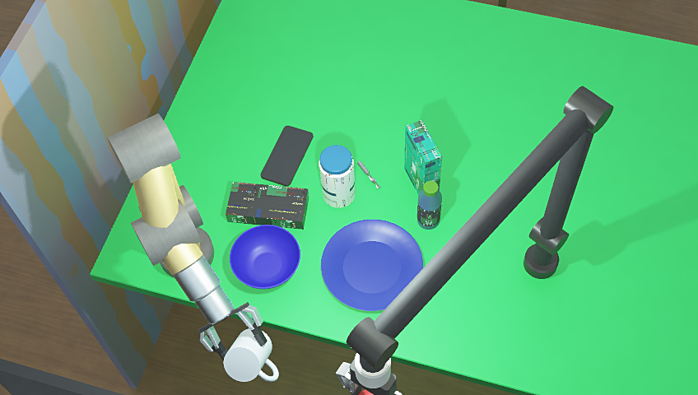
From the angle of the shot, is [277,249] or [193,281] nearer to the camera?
[193,281]

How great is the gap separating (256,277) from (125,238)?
12.01 inches

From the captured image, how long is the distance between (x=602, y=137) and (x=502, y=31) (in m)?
0.37

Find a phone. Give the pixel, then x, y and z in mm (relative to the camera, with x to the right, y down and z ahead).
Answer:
(286,155), at (-139, -93, 2117)

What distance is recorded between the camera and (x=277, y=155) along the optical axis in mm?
2119

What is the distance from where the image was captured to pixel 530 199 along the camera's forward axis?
6.714ft

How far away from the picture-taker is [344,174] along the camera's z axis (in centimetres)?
194.2

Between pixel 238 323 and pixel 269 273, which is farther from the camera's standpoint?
pixel 238 323

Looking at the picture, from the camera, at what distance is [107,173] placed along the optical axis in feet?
7.04

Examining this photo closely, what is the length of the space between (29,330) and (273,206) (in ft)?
3.71

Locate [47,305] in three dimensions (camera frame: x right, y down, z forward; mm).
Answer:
(-890, 319, 2797)

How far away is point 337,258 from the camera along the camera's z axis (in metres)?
1.98

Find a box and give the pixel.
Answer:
(421, 156)

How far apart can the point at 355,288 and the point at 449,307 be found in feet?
0.64

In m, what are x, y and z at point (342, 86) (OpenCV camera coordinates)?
(-0.016, -0.259, 2.219)

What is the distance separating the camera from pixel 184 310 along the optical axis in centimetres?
277.3

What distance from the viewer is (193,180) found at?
2103 mm

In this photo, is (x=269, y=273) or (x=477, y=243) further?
(x=269, y=273)

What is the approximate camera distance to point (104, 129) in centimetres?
207.9
